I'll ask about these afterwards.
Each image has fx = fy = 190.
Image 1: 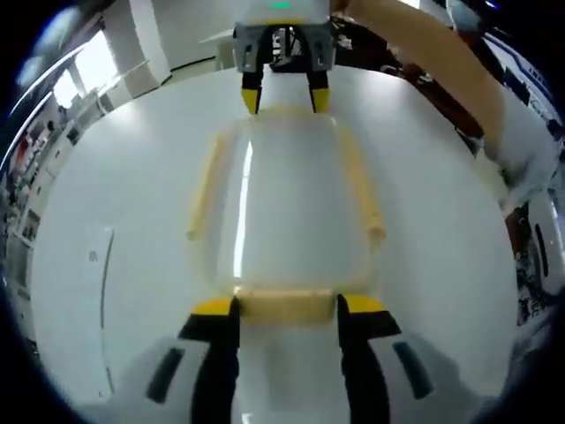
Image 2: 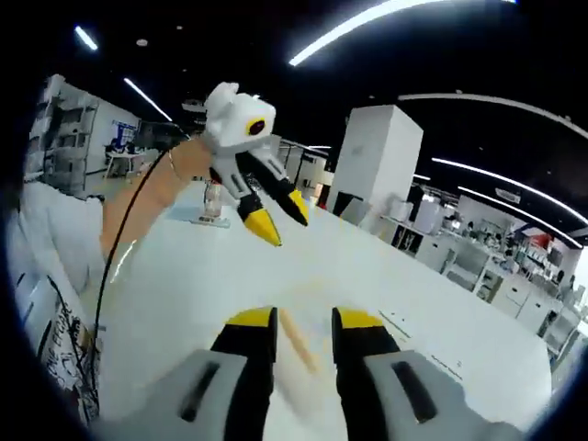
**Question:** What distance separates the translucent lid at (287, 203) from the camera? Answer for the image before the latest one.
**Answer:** 164 mm.

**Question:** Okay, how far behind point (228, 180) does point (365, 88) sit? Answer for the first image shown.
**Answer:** 108 mm.

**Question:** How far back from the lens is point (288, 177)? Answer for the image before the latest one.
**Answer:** 178 mm.

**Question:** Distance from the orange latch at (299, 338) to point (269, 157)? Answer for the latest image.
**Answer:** 300 mm.

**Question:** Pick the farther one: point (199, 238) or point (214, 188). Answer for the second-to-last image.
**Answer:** Point (214, 188).

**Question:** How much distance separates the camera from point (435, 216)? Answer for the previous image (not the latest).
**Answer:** 153 mm.

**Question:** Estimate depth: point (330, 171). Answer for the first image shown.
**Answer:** 180 mm.

